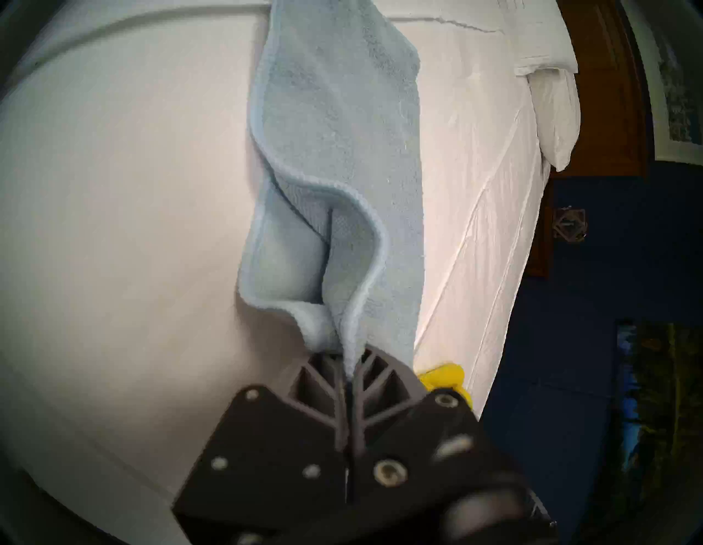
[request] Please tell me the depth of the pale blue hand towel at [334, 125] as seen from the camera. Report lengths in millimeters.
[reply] 132 millimeters
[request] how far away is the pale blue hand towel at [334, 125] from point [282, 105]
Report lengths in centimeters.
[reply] 3.1 centimeters
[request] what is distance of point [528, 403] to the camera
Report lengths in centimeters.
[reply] 108.1 centimeters
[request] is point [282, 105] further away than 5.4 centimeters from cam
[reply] yes
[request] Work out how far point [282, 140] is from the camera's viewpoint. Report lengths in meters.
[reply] 0.111 meters
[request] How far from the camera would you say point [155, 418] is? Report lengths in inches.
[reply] 3.0 inches
